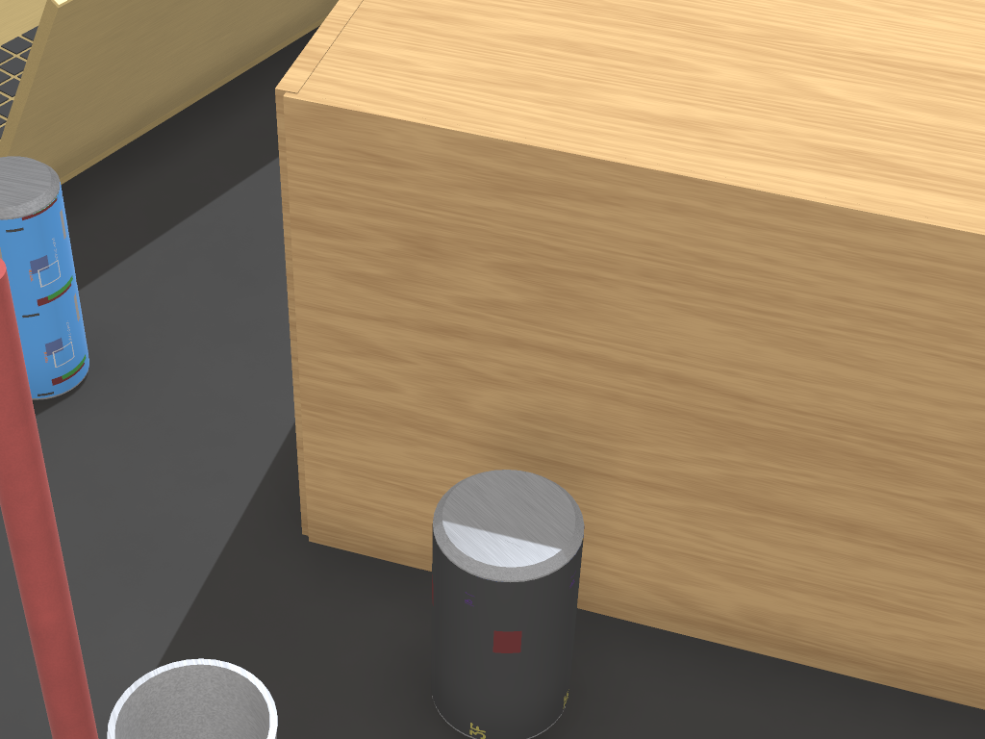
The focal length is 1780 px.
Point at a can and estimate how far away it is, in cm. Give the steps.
Position in the image: (41, 276)
Edge pixels: (20, 157), (58, 394)
Apparent size = √((58 - 20)² + (394 - 157)²) = 240 px
True size ≈ 13.7 cm
Depth = focal length × true size / apparent size = 1780 × 13.7 / 240 = 101.6 cm
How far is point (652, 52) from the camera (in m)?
0.774
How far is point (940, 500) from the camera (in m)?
0.777
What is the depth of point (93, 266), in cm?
108.4
